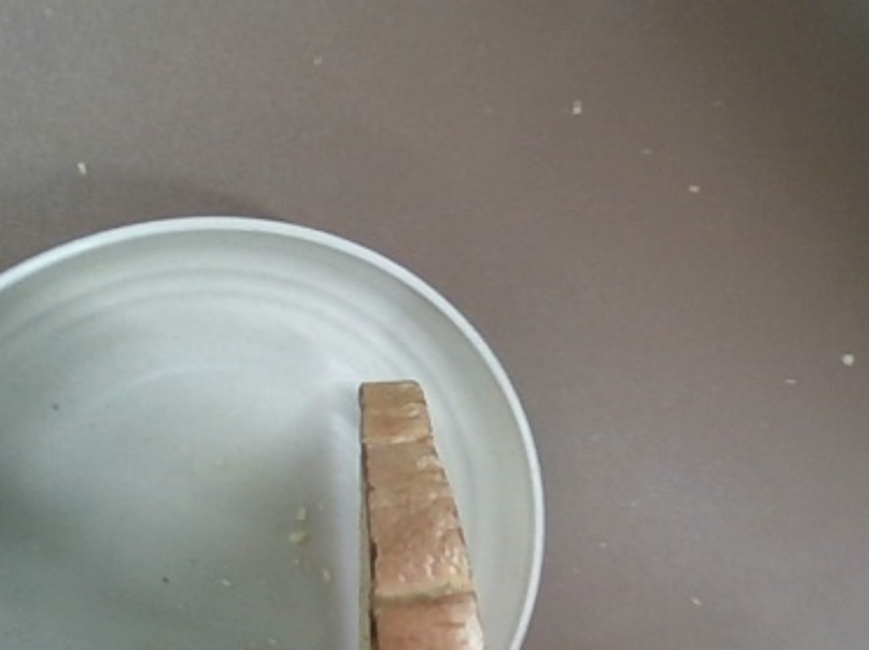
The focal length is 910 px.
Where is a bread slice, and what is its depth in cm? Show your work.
Pixel: (420, 623)
Opposite edges: (369, 600), (476, 597)
Size in pixels = √((476 - 369)² + (600 - 597)²) = 107 px
Actual size ≈ 1.7 cm
Distance = focal length · actual size / size in pixels = 910 · 1.7 / 107 = 14.5 cm
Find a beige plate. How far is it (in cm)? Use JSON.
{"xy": [80, 578], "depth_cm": 24.6}
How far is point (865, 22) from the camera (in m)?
0.356
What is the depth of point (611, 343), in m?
0.331
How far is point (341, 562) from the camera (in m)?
0.285
